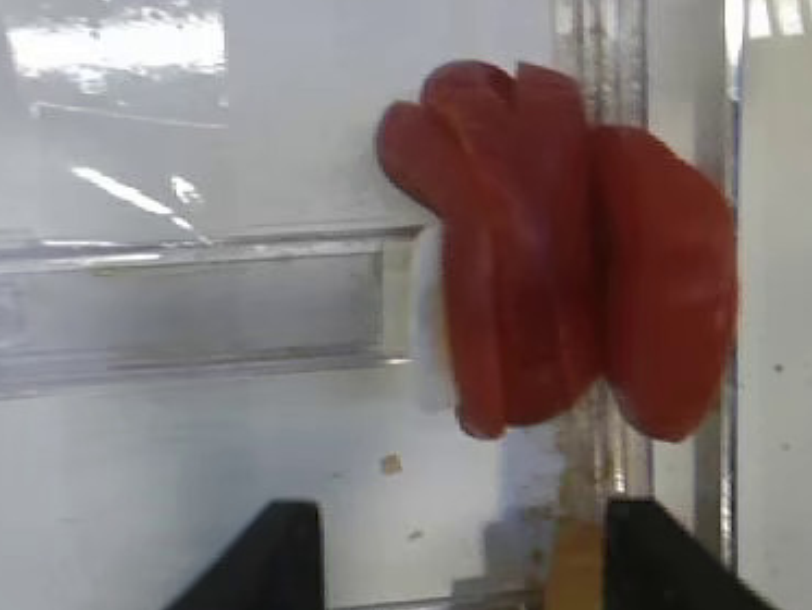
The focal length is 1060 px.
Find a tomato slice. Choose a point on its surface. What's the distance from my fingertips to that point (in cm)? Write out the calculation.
Where the fingertips would meet: at (466, 578), depth ≈ 12.1 cm
Tomato slice: at (669, 227), depth ≈ 19.6 cm
Forward = object depth − fingertip depth = 19.6 − 12.1 = 7.5 cm
Right of the fingertips ≈ 3.8 cm
Down from the fingertips ≈ -4.7 cm
Total distance = √(forward² + right² + down²) = √(7.5² + 3.8² + (-4.7)²) = 9.6 cm
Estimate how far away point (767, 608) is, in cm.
9.0
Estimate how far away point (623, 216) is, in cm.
20.5
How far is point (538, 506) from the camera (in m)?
0.279
